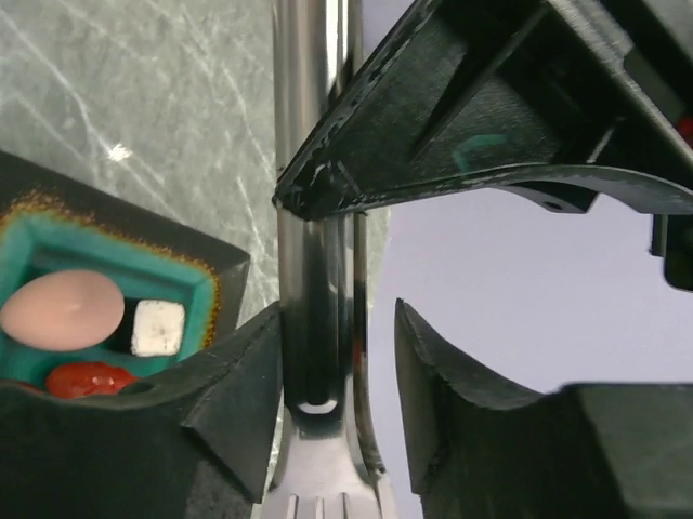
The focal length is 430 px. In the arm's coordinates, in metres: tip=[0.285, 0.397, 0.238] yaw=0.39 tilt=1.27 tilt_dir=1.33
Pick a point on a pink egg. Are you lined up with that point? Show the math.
Pink egg: at (66, 310)
Spot straight below the gripper: (60, 290)
Error right in the picture ≈ 0.003 m
Error up in the picture ≈ -0.012 m
Picture right, in the arm's axes = (cos(yaw), sin(yaw)) = (cos(0.39), sin(0.39)) = (0.925, 0.380)
Picture up, in the arm's axes = (-sin(yaw), cos(yaw)) = (-0.380, 0.925)
Move = error right × picture right + error up × picture up = 0.003 × (0.925, 0.380) + (-0.012) × (-0.380, 0.925) = (0.007, -0.010) m
New position = tip + move = (0.285, 0.397) + (0.007, -0.010) = (0.292, 0.387) m
Distance to move = √(0.007² + (-0.010)²) = 0.012 m
Lined up (within 0.02 m)? 0.012 < 0.02, so yes
